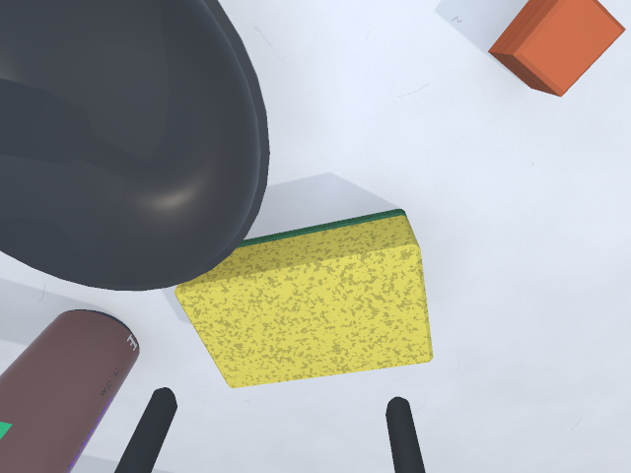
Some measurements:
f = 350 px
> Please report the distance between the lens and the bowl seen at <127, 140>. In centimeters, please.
14.9 cm or so.
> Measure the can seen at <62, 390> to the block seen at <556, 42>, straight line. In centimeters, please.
Around 24.2 cm, point to point.
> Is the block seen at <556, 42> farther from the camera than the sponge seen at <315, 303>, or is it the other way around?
The sponge is deeper.
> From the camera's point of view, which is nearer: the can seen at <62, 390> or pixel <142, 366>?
It looks like the can seen at <62, 390> is nearer.
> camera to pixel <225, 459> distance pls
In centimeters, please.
28.9 cm, roughly.
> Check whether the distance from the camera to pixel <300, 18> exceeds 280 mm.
No
